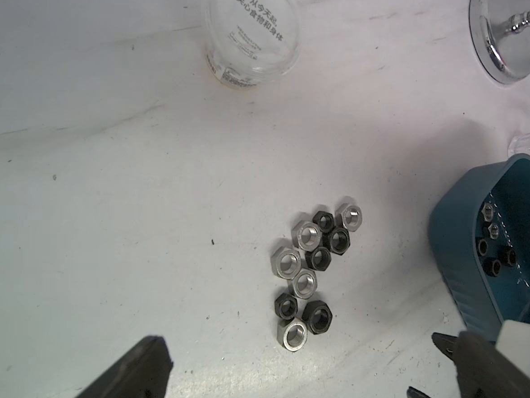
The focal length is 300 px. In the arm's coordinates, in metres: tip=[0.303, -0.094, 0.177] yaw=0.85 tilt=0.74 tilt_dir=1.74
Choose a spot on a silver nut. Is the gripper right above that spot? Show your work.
Silver nut: pixel (285, 258)
Spot straight below the gripper: (197, 260)
Gap right in the picture ≈ 0.076 m
Gap up in the picture ≈ -0.004 m
Picture right, in the arm's axes = (cos(yaw), sin(yaw)) = (cos(0.85), sin(0.85)) = (0.660, 0.751)
Picture up, in the arm's axes = (-sin(yaw), cos(yaw)) = (-0.751, 0.660)
Move = gap right × picture right + gap up × picture up = 0.076 × (0.660, 0.751) + (-0.004) × (-0.751, 0.660) = (0.053, 0.054) m
New position = tip + move = (0.303, -0.094) + (0.053, 0.054) = (0.356, -0.040) m
Distance to move = √(0.053² + 0.054²) = 0.076 m
Lined up (within 0.02 m)? 0.076 ≥ 0.02, so no
